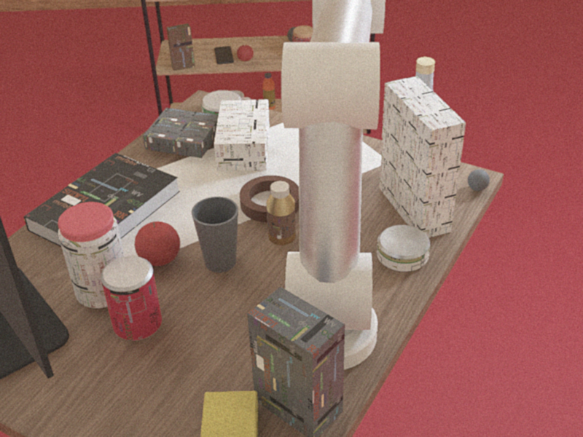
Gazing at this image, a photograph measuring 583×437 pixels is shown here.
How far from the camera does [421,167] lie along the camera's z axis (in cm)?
123.6

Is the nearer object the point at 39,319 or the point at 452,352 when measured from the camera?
the point at 39,319

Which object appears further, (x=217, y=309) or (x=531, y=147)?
(x=531, y=147)

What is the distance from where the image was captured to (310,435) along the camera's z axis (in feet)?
3.29

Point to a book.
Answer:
[112, 189]

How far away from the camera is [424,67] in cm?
131.4

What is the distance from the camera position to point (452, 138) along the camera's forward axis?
3.934ft

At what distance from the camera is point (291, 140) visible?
5.119 feet

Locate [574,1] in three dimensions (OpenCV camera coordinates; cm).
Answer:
(154.2, -118.1, 421.1)

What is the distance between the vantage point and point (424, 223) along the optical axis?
129.0cm

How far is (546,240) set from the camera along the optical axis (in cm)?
268.2

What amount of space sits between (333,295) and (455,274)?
160.1 cm

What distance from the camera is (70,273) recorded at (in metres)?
1.18

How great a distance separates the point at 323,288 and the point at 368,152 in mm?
542

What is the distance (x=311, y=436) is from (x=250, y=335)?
159mm

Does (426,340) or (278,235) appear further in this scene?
(426,340)

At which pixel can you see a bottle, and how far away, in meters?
[280, 215], 1.271 meters

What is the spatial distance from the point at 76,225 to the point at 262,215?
346 millimetres

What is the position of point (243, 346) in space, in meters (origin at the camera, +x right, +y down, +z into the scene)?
(-0.070, 0.188, 1.138)
